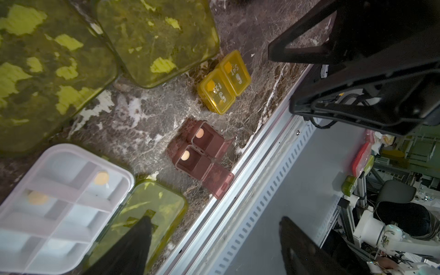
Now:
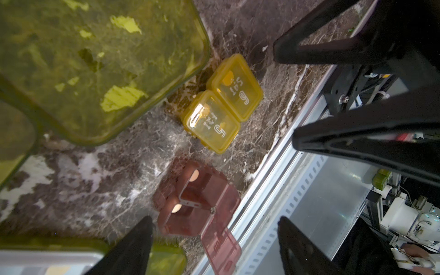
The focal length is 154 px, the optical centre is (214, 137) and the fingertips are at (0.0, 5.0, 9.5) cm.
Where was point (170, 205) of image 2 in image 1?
[181, 152]
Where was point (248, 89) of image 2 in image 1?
[242, 74]
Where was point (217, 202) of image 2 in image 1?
[216, 154]
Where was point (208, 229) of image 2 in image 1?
[208, 174]
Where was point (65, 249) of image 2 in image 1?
[111, 161]
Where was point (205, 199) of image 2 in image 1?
[207, 153]
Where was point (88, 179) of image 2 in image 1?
[132, 117]
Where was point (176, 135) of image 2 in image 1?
[191, 100]
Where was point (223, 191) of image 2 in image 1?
[221, 145]
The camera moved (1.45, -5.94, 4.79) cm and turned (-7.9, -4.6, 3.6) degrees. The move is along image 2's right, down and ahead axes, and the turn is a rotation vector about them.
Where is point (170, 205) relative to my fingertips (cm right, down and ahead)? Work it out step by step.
Match in image 1: (181, 152)
Lens distortion: small
With the camera's turn undone = (181, 152) rotated by (7.9, 4.6, -3.6) degrees = (194, 132)
Disparity in y = 132 - 205 = -73 px
Pixels from centre = 132 - 137 = -5 px
Depth = (focal length * move down - pixels from centre * move ahead) / disparity = (154 * (-5.94) - (-5) * 4.79) / (-73) = (-914.76 - (-23.95)) / (-73) = -890.81 / (-73) = 12.2 cm
Right of the camera ≈ -3.5 cm
Down from the camera ≈ 5.1 cm
Offset = (right, down, depth) - fingertips = (-3.5, 5.1, 12.2) - (0.0, 5.0, 9.5) = (-3.5, 0.1, 2.7) cm
Between the fingers? no
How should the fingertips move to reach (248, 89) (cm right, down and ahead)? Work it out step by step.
Match in image 1: (242, 74)
Lens distortion: small
With the camera's turn undone = (242, 74) rotated by (7.9, 4.6, -3.6) degrees = (252, 44)
Disparity in y = 44 - 89 = -45 px
Pixels from centre = 44 - 137 = -93 px
Depth = (focal length * move down - pixels from centre * move ahead) / disparity = (154 * (-5.94) - (-93) * 4.79) / (-45) = (-914.76 - (-445.47)) / (-45) = -469.29 / (-45) = 10.4 cm
Right of the camera ≈ 2.3 cm
Down from the camera ≈ -3.0 cm
Offset = (right, down, depth) - fingertips = (2.3, -3.0, 10.4) - (0.0, 5.0, 9.5) = (2.3, -8.0, 0.9) cm
Between the fingers? no
